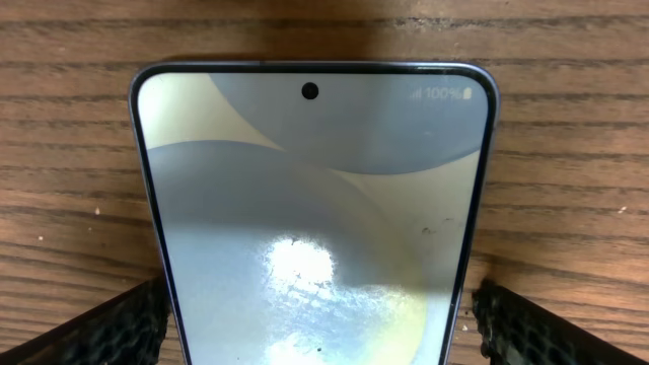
Query: i need the depth for point (341, 119)
A) 582 mm B) 144 mm C) 290 mm D) 72 mm
Result: D) 72 mm
Query: If I'm looking through this camera, how far away is point (505, 222)?
A) 137 mm B) 85 mm
Result: B) 85 mm
Query: If I'm looking through this camera, how far away is point (470, 309)?
A) 273 mm B) 97 mm C) 162 mm
Result: B) 97 mm
Query: what depth is point (490, 309) at
A) 194 mm B) 90 mm
Result: B) 90 mm
Query: From this vantage point, how far off is point (350, 160)?
A) 75 mm B) 135 mm
Result: A) 75 mm
